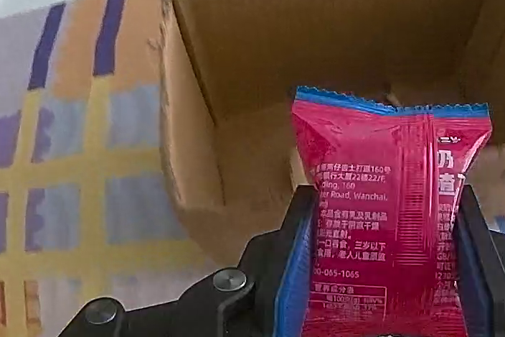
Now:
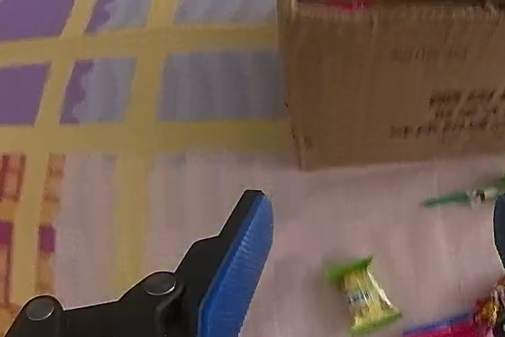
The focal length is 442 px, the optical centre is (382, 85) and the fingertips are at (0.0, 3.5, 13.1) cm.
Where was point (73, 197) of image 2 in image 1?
[50, 318]
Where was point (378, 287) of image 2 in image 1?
out of view
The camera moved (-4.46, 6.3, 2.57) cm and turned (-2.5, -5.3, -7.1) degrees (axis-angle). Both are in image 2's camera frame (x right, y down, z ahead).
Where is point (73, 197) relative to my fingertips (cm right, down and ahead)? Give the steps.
Match in image 1: (50, 318)
Lens distortion: too large to triangulate
Estimated depth: about 24.3 cm
Right of the camera: about -21.4 cm
Down from the camera: about 7.7 cm
Offset = (right, down, depth) - fingertips = (-21.4, 7.7, 24.3) - (0.0, 3.5, 13.1) = (-21.4, 4.2, 11.2) cm
Between the fingers? no
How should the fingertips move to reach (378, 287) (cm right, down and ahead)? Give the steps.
Match in image 1: out of view, so can't triangulate
Estimated depth: about 23.3 cm
Right of the camera: about -0.2 cm
Down from the camera: about 11.5 cm
Offset = (right, down, depth) - fingertips = (-0.2, 11.5, 23.3) - (0.0, 3.5, 13.1) = (-0.2, 8.0, 10.2) cm
Between the fingers? no
